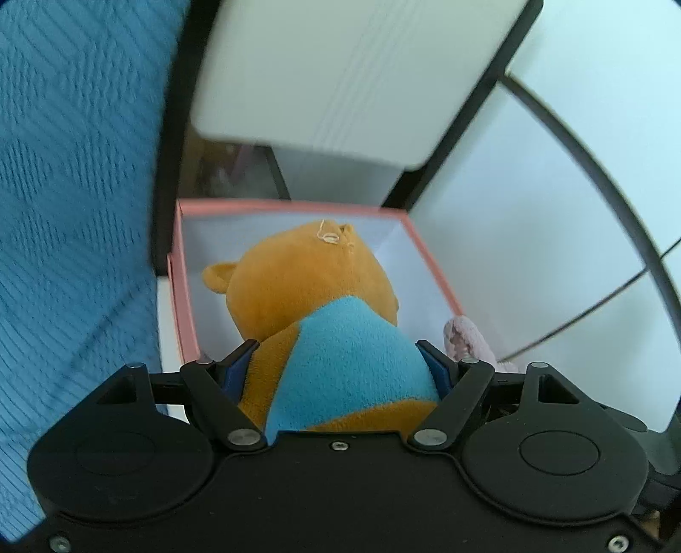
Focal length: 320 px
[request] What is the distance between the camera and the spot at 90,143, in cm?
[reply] about 21 centimetres
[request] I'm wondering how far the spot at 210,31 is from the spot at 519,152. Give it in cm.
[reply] about 42 centimetres
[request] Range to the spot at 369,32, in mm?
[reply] about 253 millimetres
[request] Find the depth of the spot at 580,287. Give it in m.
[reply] about 0.32 metres
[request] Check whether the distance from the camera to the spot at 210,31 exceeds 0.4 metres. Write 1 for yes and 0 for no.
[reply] 0
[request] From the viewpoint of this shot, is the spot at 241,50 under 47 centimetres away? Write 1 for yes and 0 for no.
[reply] 1
